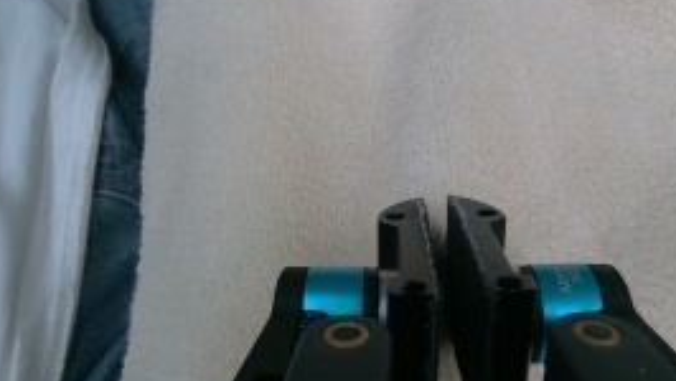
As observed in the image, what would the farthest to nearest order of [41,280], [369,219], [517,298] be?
[41,280] → [369,219] → [517,298]

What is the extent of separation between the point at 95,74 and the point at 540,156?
0.195 m

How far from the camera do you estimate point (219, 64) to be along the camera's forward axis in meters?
0.179

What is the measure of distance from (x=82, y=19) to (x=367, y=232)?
0.690 ft

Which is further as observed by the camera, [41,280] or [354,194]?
[41,280]

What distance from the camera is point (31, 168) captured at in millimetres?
222

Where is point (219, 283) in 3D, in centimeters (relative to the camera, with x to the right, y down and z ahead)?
(-2.9, 2.4, 14.0)

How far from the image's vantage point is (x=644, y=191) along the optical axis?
15.3 centimetres

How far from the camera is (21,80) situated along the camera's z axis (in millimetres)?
240

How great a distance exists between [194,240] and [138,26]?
20.1 centimetres

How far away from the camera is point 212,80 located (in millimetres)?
177

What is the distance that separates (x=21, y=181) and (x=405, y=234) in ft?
0.581

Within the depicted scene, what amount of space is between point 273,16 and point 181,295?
0.094 metres

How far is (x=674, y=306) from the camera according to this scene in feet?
0.428

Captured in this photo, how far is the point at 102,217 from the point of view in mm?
235

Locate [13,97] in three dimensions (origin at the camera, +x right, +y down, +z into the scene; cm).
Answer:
(-13.0, -3.7, 23.4)

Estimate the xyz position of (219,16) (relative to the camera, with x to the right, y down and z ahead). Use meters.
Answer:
(-0.038, -0.056, 0.187)

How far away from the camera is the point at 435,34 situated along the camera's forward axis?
0.175 metres

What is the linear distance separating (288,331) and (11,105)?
20.1cm

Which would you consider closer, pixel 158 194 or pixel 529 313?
pixel 529 313

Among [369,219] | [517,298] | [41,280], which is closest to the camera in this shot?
[517,298]

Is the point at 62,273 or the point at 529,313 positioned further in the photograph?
the point at 62,273

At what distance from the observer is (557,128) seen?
162mm
